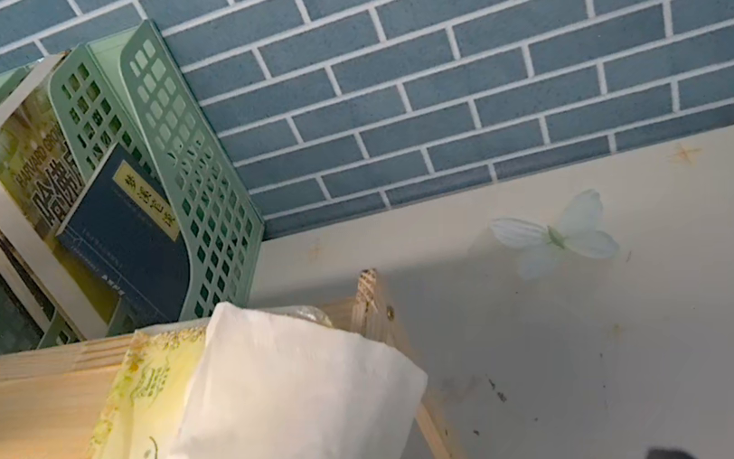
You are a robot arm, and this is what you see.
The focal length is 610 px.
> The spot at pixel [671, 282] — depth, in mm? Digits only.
519
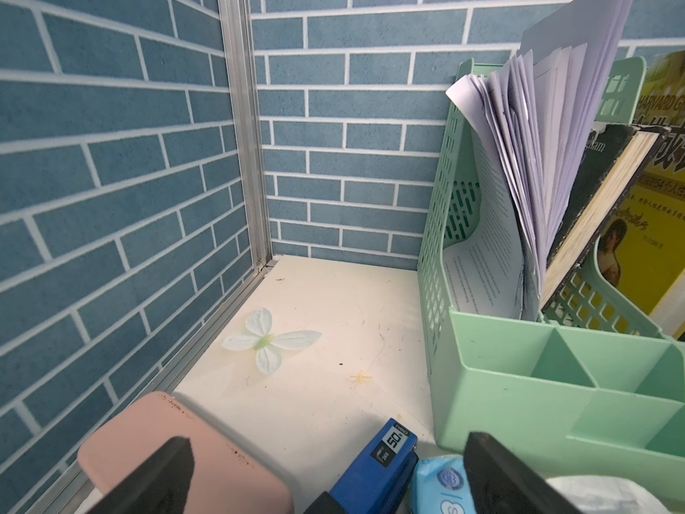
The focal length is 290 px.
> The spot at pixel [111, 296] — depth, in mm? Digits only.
280
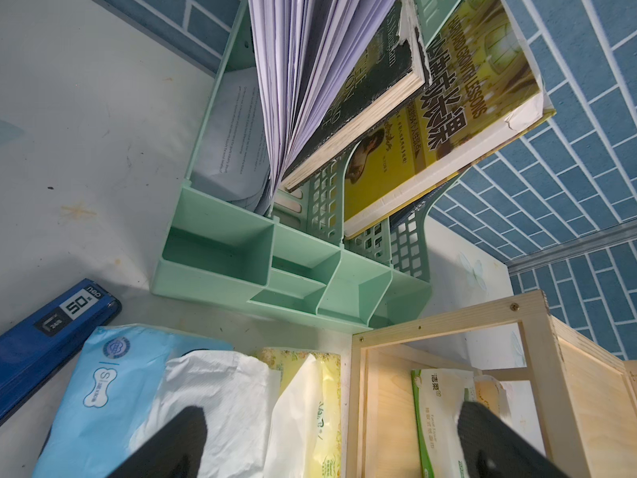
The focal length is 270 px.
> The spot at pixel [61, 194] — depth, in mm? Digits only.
258
